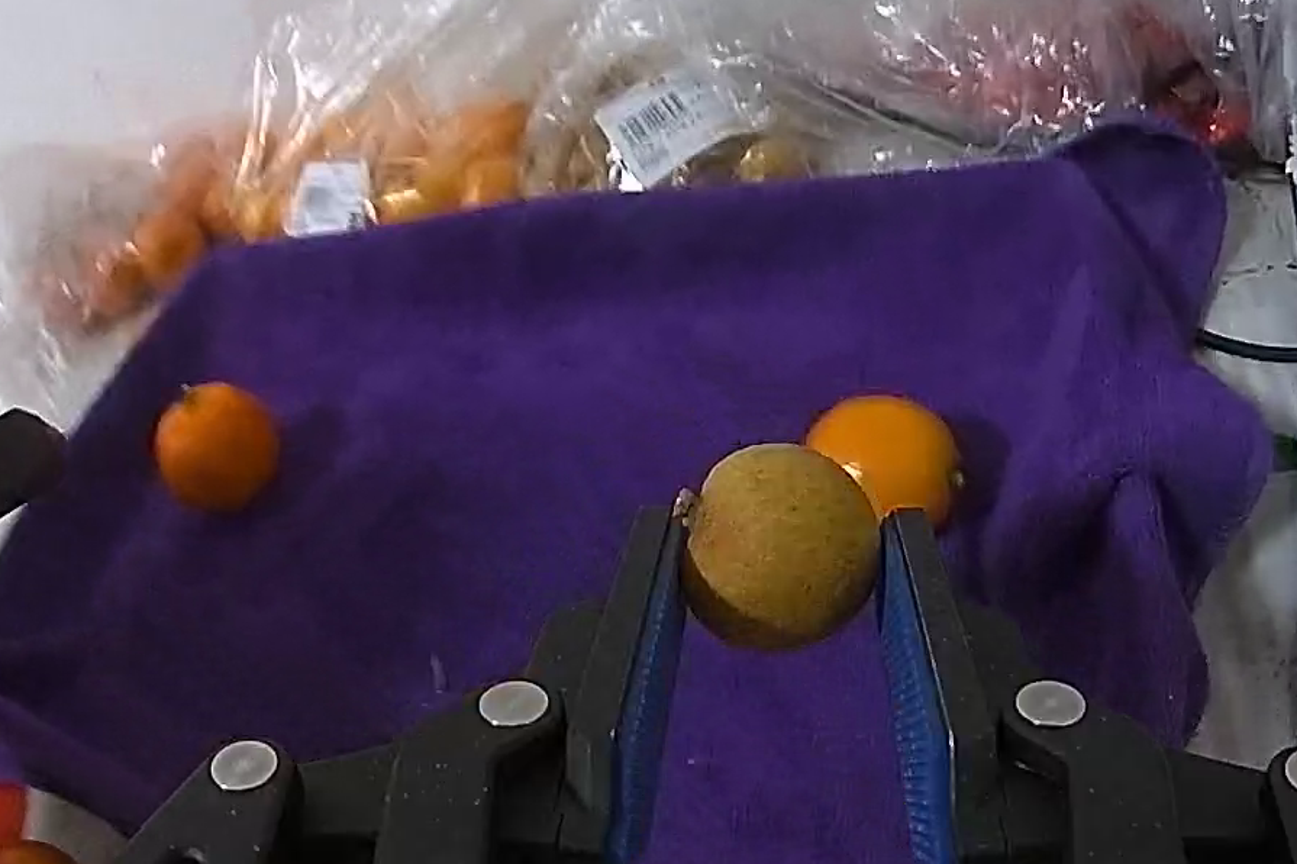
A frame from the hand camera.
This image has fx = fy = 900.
Edge to edge, the dull yellow-green fruit @ column 783, row 526 spans 2.5 centimeters.
Looking through the camera, the glossy orange fruit @ column 212, row 442 is about 22.7 centimeters away.
